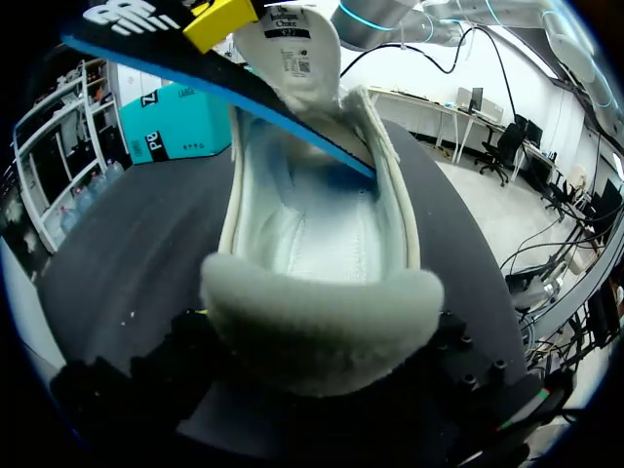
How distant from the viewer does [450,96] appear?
2.137m

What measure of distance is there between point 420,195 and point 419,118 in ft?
10.683

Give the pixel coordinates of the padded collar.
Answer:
[322,332]

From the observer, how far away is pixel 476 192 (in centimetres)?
177.1

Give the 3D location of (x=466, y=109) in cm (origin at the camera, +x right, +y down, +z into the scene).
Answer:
(218.2, -174.3, 200.8)

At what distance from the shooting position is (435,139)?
8.994 feet

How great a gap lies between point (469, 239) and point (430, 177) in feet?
0.444

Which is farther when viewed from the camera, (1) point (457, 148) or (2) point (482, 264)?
(1) point (457, 148)

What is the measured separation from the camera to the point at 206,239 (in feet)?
0.586

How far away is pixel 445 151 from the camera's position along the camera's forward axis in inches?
97.49

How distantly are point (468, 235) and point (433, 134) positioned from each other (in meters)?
3.425

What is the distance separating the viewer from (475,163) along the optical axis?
2.364 meters

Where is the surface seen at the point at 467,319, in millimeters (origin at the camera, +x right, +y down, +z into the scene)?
(122, 73, 121)

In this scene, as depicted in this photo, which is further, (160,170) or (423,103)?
(423,103)

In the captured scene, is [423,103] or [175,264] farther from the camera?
[423,103]

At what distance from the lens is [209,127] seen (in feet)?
0.937

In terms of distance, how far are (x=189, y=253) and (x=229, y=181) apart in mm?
127

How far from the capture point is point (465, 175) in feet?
6.655
